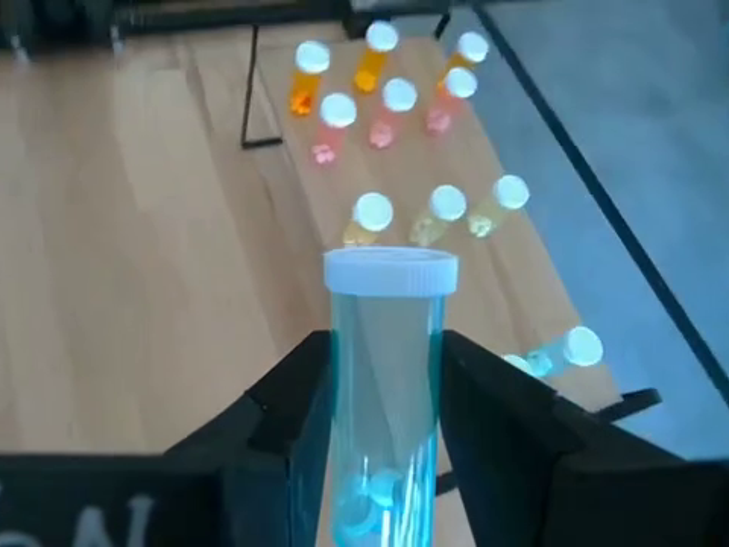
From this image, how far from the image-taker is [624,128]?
6.911 ft

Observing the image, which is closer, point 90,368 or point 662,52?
point 90,368

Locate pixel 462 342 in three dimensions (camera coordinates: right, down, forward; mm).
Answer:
(19, 14, 99)

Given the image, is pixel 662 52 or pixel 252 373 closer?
pixel 252 373

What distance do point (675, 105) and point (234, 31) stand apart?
227.8cm

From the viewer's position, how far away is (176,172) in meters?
0.544

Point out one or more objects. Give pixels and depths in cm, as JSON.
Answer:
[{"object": "upright green bottle", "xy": [392, 357], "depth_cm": 9.7}]

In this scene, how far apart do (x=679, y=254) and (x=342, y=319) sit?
7.077 ft

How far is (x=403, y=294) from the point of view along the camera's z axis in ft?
0.306

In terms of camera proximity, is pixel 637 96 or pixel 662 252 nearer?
pixel 662 252

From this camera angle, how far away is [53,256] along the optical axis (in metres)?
0.470

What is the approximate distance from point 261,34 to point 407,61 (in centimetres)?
27.3

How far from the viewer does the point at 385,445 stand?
0.100m

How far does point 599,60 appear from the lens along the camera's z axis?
2.258 meters

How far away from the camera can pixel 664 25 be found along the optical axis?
251.0 cm

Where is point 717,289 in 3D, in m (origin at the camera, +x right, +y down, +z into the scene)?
(1.296, 0.058, 1.882)

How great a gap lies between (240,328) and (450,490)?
25.1 cm

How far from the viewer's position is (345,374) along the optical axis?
0.098 metres
